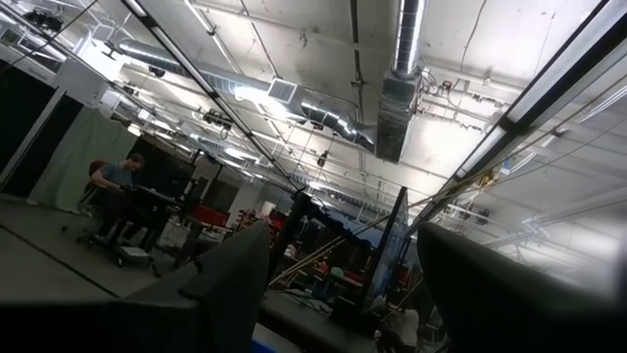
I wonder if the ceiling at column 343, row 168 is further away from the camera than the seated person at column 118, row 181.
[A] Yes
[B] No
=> [A]
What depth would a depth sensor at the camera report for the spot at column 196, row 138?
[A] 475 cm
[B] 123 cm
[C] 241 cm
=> [A]
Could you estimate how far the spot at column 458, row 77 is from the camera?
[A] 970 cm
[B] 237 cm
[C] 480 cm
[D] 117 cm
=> [B]
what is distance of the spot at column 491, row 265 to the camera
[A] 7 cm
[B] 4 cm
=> [A]
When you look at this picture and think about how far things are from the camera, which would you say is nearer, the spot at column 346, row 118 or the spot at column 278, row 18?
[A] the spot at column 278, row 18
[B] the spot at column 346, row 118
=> [A]
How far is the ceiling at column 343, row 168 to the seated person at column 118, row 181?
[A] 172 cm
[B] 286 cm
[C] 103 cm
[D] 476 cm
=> [B]
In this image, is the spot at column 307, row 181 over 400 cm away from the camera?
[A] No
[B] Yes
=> [B]
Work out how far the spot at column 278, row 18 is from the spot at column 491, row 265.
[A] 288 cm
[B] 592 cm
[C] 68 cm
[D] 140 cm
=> [A]
